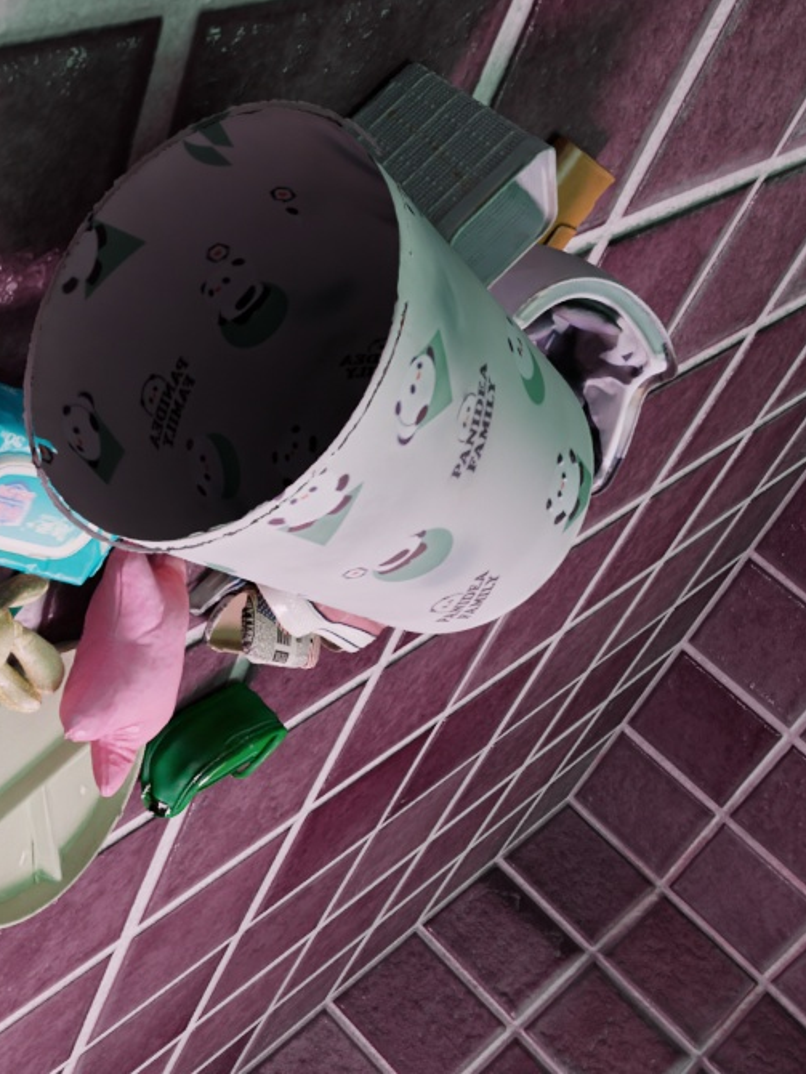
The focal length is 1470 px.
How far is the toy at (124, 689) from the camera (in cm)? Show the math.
Endpoints: (171, 556), (99, 794)
Real size ≈ 17.4 cm
Size in pixels = sqrt((171 - 99)^2 + (794 - 556)^2) = 249 px
Depth = focal length * real size / size in pixels = 1470 * 17.4 / 249 = 102.7 cm
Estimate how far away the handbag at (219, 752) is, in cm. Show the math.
Endpoints: (142, 800), (279, 717)
Real size ≈ 15.1 cm
Size in pixels = sqrt((279 - 142)^2 + (800 - 717)^2) = 160 px
Depth = focal length * real size / size in pixels = 1470 * 15.1 / 160 = 138.7 cm
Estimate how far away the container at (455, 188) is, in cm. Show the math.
Endpoints: (393, 76), (542, 239)
Real size ≈ 13.4 cm
Size in pixels = sqrt((542 - 393)^2 + (239 - 76)^2) = 221 px
Depth = focal length * real size / size in pixels = 1470 * 13.4 / 221 = 89.1 cm
